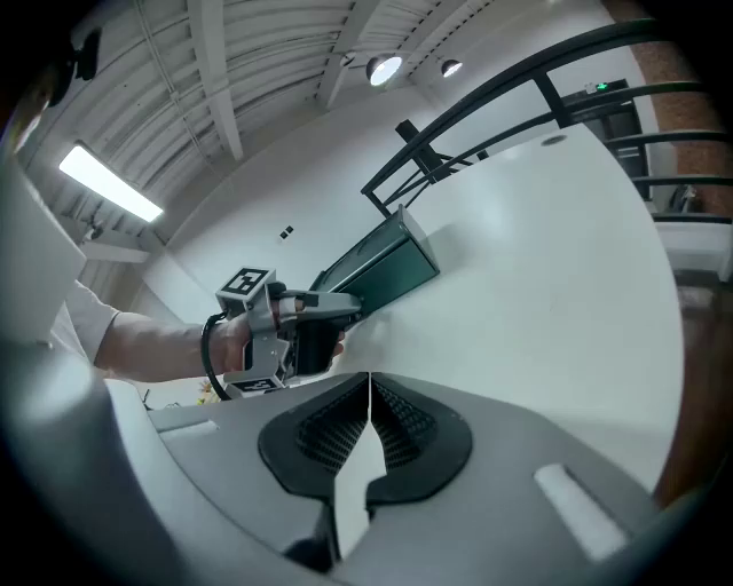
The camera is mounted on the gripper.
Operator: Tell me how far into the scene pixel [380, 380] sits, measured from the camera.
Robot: 9.6 centimetres
